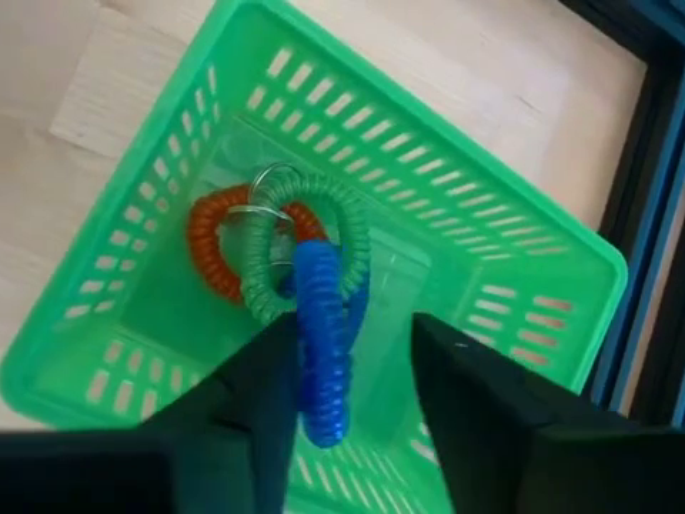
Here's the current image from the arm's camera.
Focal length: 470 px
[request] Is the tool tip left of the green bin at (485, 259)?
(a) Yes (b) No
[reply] a
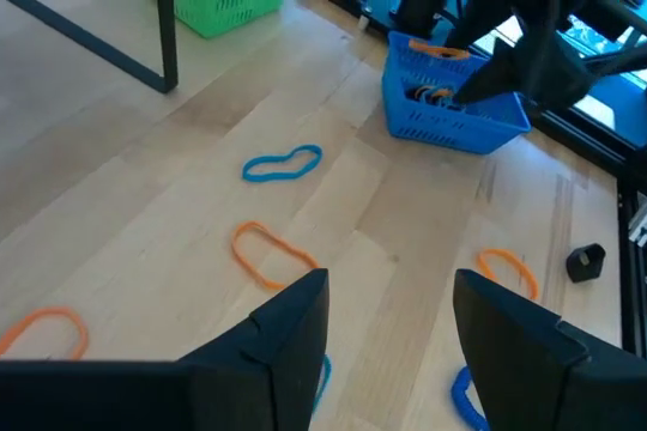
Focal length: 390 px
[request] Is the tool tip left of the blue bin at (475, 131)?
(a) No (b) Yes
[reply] b
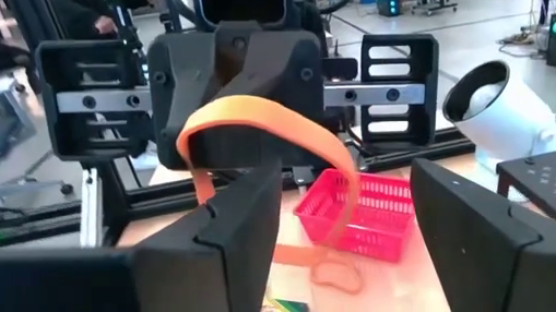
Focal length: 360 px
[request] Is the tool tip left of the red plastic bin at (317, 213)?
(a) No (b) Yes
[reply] a
